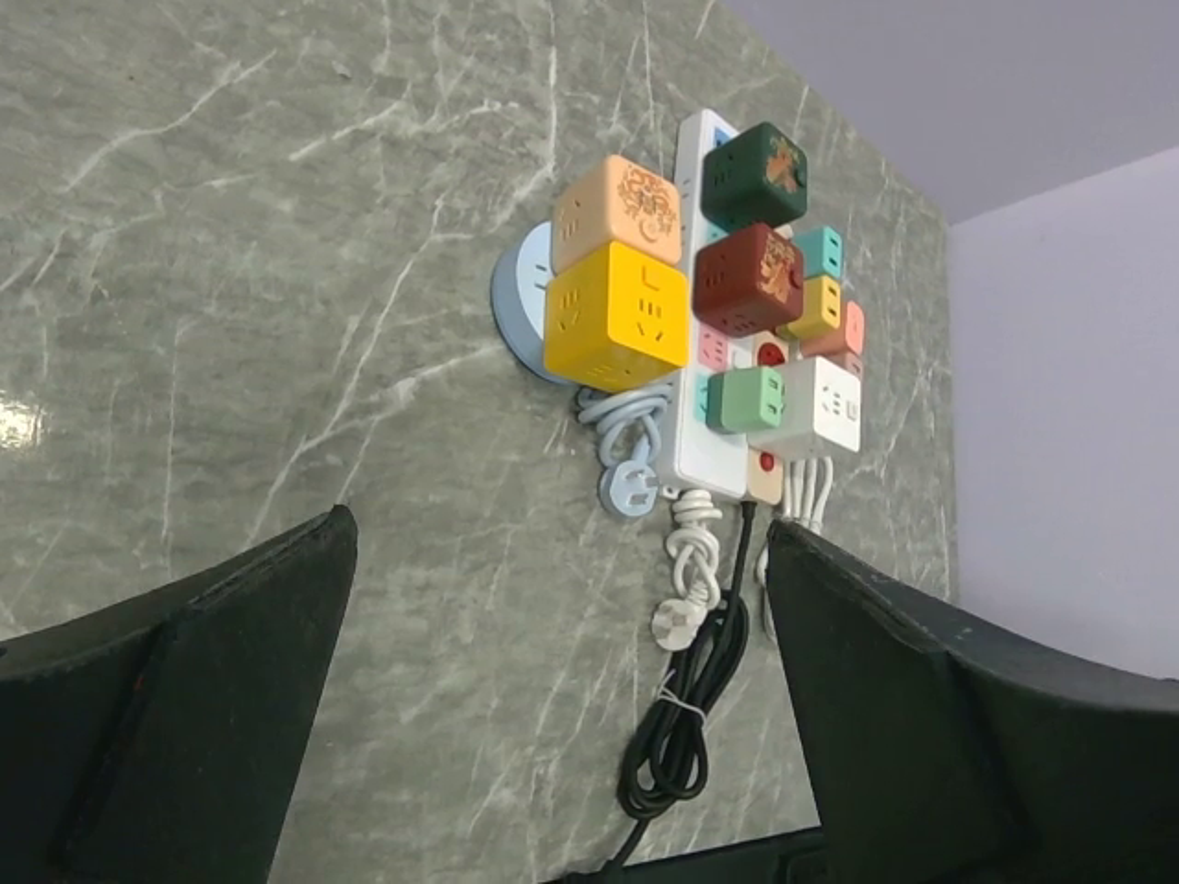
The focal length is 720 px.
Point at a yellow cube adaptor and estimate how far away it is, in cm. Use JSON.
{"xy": [616, 308], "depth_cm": 37.4}
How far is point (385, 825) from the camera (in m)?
0.356
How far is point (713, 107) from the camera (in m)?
0.618
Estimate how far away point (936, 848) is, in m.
0.078
